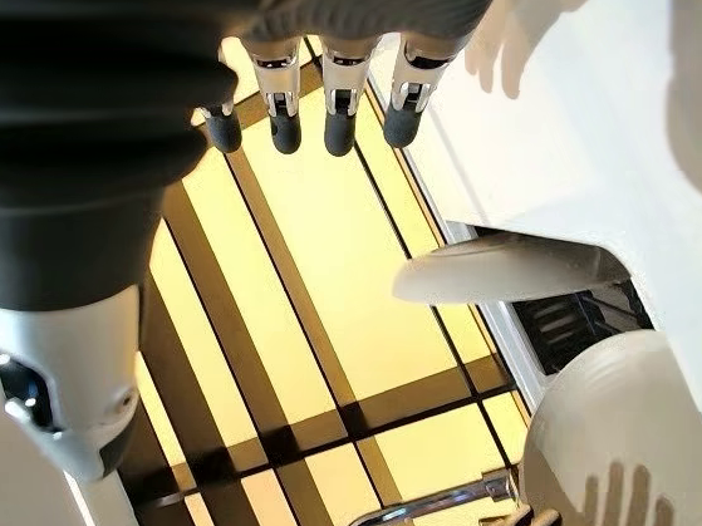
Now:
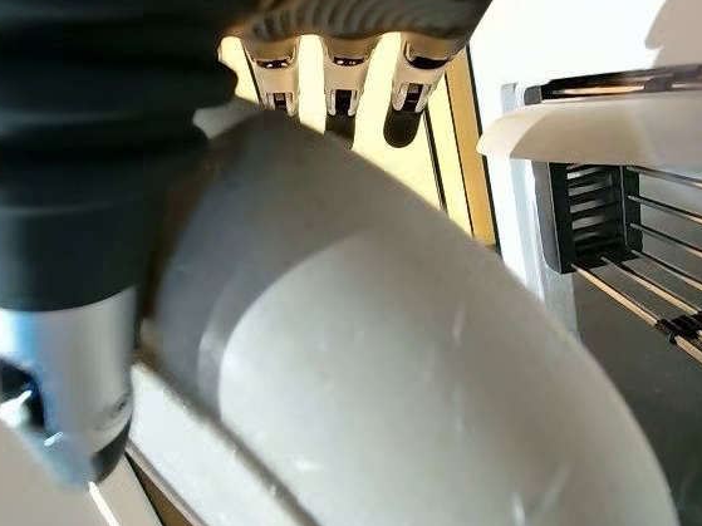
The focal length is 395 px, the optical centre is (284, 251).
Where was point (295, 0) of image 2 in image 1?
on the gripper
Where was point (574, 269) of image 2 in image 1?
[555, 370]
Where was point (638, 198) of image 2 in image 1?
[592, 299]
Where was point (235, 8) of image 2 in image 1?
on the gripper
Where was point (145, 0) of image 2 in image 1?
on the gripper
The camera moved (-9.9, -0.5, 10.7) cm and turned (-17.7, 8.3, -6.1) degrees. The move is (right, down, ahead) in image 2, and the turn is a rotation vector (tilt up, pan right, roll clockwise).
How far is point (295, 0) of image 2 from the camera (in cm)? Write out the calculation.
Same point in image 1: it moves with the camera, so can't triangulate
Estimated depth ≈ 6.8 cm
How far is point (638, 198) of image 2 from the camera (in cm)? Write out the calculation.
Same point in image 1: (592, 299)
Lens distortion: small
Without the rotation = (592, 299) rotated by (17.7, -8.3, 6.1) degrees = (509, 204)
Disparity in x = 509 − 638 = -129 px
Pixels from centre = 509 − 284 = 225 px
Depth = (focal length × move right − pixels from centre × move ahead) ÷ disparity = (395 × (-9.9) − 225 × 10.7) ÷ (-129) = (-3910.5 − 2407.5) ÷ (-129) = -6318 ÷ (-129) = 49.0 cm
